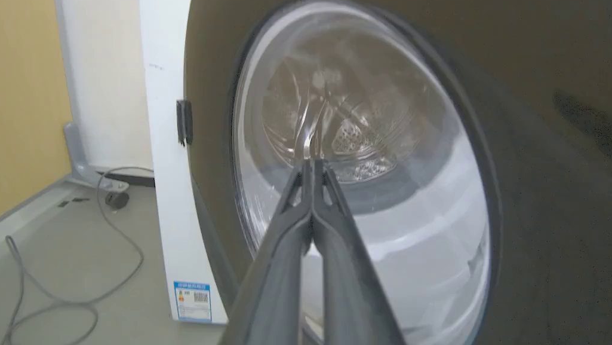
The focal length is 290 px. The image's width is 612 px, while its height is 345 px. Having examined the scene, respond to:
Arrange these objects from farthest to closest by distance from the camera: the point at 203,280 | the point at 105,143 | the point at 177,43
1. the point at 105,143
2. the point at 203,280
3. the point at 177,43

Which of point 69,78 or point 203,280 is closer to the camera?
point 203,280

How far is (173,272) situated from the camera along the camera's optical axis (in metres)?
0.563

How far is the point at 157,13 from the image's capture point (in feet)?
1.177

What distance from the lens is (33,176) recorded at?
2.785ft

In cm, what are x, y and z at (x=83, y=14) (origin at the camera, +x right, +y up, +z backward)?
(-64.9, 46.0, -81.0)

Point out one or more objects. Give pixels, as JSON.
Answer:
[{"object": "glass", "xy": [369, 182]}]

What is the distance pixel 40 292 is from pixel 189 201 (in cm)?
52.6

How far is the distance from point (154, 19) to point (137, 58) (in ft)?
2.045

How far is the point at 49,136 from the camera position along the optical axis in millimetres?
874

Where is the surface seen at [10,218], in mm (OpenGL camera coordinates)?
(-829, -130, -814)

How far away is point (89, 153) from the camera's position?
1029 mm

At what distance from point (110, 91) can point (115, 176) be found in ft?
1.028

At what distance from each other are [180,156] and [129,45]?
2.094ft

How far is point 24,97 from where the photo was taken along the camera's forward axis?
76.2cm

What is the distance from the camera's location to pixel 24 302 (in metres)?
0.660

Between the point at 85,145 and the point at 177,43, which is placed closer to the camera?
the point at 177,43

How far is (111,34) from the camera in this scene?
84.0 cm
